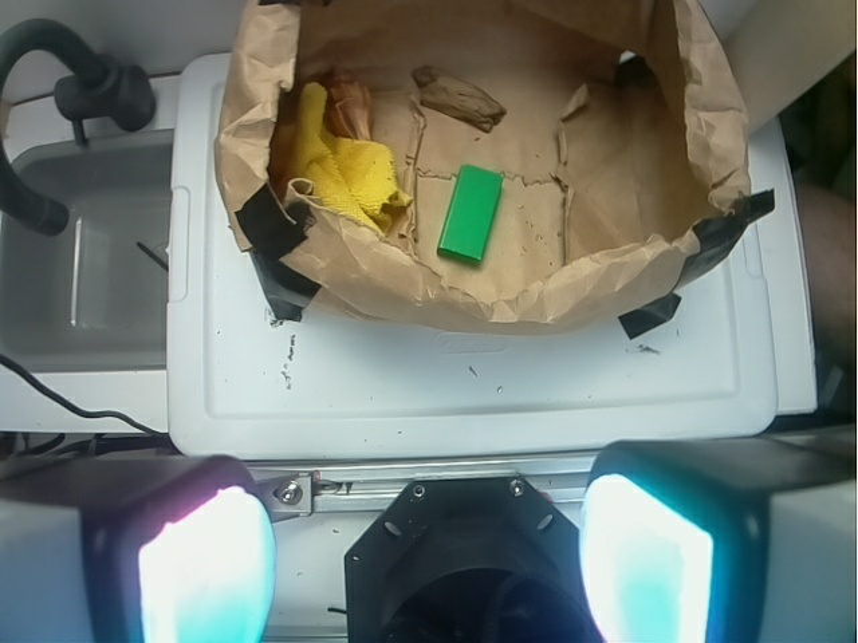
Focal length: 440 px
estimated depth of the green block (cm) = 28.7
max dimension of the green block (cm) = 6.2
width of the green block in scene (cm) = 3.1
